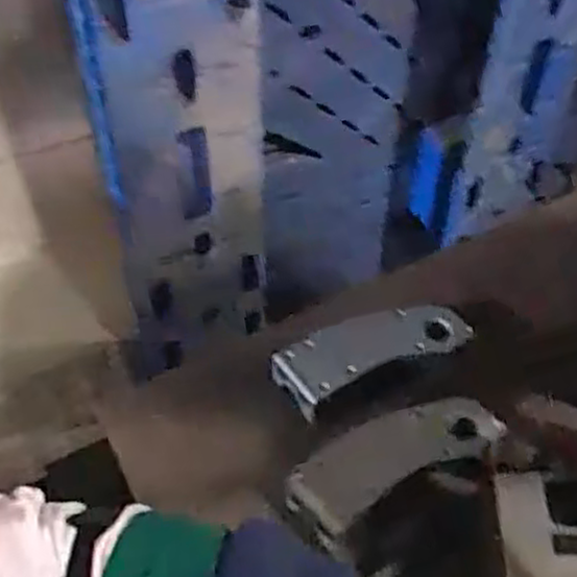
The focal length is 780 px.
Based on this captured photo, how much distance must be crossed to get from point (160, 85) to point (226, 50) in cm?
6.6

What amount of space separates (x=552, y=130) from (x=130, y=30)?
57.4 cm

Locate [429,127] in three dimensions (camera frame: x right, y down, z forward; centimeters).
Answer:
(19.2, -21.9, 103.6)

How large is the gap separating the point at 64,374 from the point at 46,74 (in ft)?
1.51

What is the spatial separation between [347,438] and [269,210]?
1.455ft

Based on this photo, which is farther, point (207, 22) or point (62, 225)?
point (62, 225)

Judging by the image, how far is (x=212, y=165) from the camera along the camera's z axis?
0.79 m

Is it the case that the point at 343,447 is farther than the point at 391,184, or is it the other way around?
the point at 391,184

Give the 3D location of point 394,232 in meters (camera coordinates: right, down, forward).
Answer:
(0.158, -0.084, 1.142)

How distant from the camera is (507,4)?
0.83 m

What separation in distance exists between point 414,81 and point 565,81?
18.8 centimetres

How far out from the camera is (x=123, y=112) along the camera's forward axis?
74.6 cm

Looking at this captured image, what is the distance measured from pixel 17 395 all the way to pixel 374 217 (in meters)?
0.54

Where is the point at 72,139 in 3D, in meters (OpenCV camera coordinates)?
(-0.232, -0.164, 0.874)

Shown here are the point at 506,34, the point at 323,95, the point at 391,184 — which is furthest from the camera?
the point at 391,184

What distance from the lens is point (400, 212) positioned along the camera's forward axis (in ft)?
3.71

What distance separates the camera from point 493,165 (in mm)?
1008

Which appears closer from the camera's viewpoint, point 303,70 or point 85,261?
point 303,70

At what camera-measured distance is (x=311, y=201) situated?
106.7 centimetres

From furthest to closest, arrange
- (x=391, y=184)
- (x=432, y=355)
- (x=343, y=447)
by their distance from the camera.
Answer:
(x=391, y=184)
(x=432, y=355)
(x=343, y=447)

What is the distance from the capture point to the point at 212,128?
29.47 inches

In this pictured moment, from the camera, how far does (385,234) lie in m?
1.15

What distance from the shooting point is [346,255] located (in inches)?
44.82
